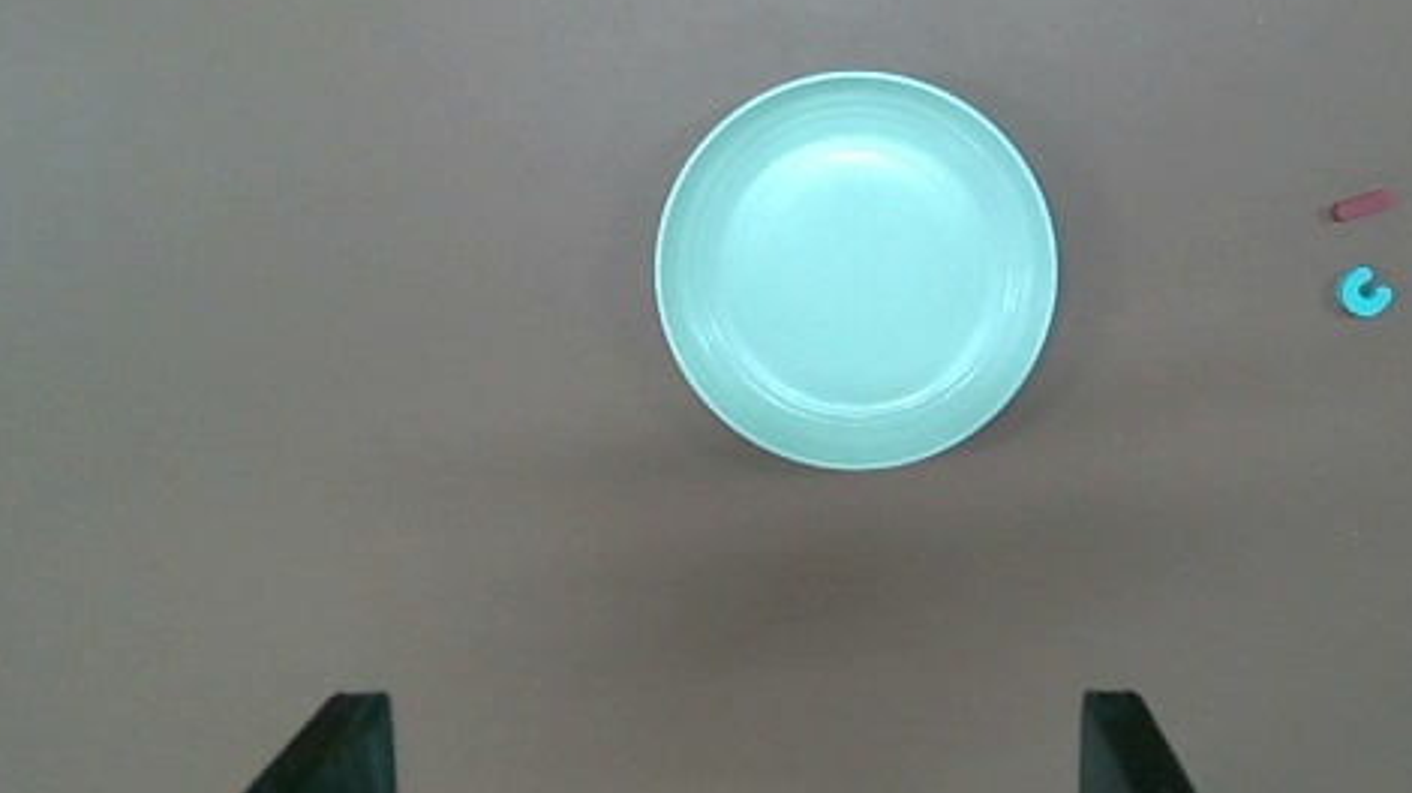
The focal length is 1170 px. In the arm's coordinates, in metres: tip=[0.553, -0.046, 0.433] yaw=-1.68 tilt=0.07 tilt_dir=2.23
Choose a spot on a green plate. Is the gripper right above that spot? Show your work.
Green plate: at (854, 232)
Going straight down, the gripper lands at: (835, 286)
Error right in the image ≈ 0.010 m
Error up in the image ≈ 0.027 m
Image right, in the arm's axes = (cos(yaw), sin(yaw)) = (cos(-1.68), sin(-1.68)) = (-0.109, -0.994)
Image up, in the arm's axes = (-sin(yaw), cos(yaw)) = (0.994, -0.109)
Move = error right × image right + error up × image up = 0.010 × (-0.109, -0.994) + 0.027 × (0.994, -0.109) = (0.026, -0.013) m
Goal = tip + move = (0.553, -0.046) + (0.026, -0.013) = (0.579, -0.059) m
Distance to move = √(0.026² + (-0.013)²) = 0.029 m
Lined up (within 0.02 m)? 0.029 ≥ 0.02, so no
